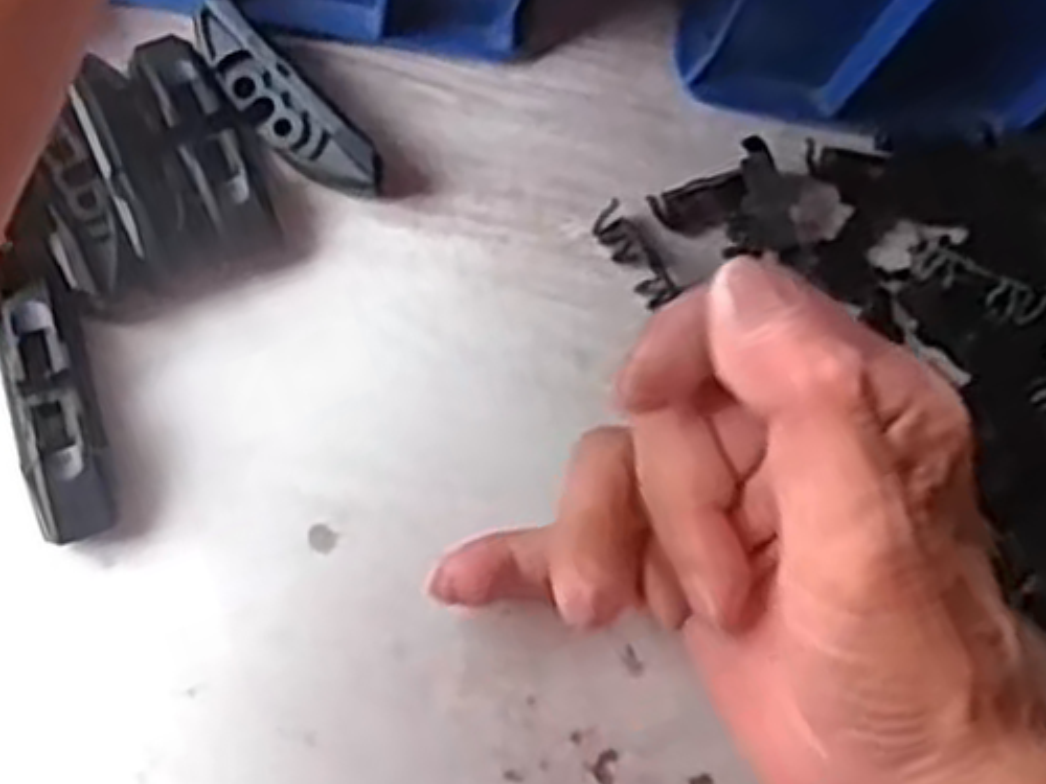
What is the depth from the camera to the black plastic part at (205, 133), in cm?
38.9
